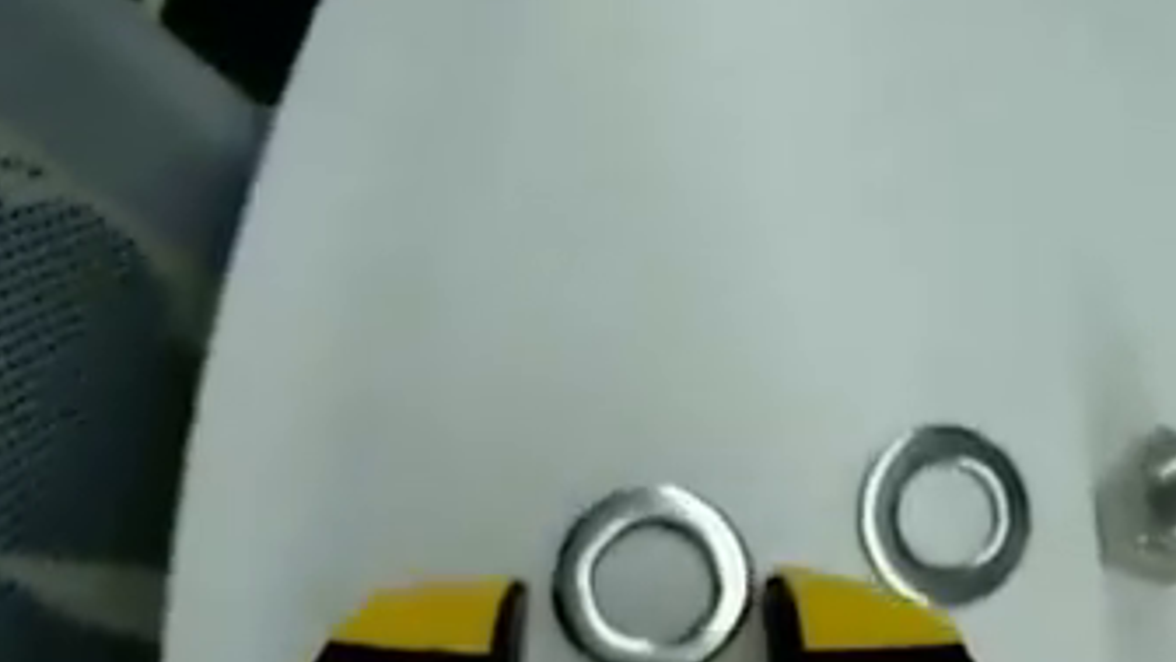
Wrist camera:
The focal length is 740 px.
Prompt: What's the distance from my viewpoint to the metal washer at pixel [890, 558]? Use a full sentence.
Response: Relative to the camera, the metal washer at pixel [890, 558] sits at a depth of 124 mm.

